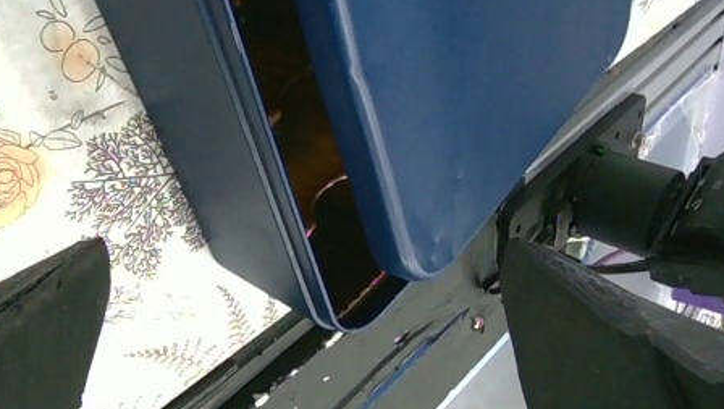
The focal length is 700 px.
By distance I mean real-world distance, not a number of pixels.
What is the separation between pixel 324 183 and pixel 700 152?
64.6 cm

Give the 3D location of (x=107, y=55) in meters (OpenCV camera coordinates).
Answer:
(-0.076, -0.044, 0.200)

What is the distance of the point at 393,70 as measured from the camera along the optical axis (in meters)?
0.184

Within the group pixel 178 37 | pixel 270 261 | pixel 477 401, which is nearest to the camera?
pixel 178 37

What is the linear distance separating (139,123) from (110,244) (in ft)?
0.136

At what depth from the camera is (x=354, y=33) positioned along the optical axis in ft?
0.556

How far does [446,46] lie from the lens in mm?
201

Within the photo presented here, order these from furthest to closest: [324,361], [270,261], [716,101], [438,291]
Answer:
[716,101] → [438,291] → [324,361] → [270,261]

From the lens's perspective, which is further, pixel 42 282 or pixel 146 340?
pixel 146 340

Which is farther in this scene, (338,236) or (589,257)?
(589,257)

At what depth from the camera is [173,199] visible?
0.237m

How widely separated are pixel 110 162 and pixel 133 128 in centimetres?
1.3

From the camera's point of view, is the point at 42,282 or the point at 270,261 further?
the point at 270,261

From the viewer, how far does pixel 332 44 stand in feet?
0.548

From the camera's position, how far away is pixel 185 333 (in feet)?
0.864

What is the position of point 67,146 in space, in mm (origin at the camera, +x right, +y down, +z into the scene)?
(-88, -17, 200)

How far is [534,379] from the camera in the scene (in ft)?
0.430

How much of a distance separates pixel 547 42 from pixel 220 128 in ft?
0.421

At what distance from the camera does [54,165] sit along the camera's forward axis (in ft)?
0.652

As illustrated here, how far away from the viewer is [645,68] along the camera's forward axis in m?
0.552

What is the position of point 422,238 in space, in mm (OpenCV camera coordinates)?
(18, 10, 210)

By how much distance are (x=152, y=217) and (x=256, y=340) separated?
0.088m

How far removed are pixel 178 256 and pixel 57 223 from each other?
0.051m
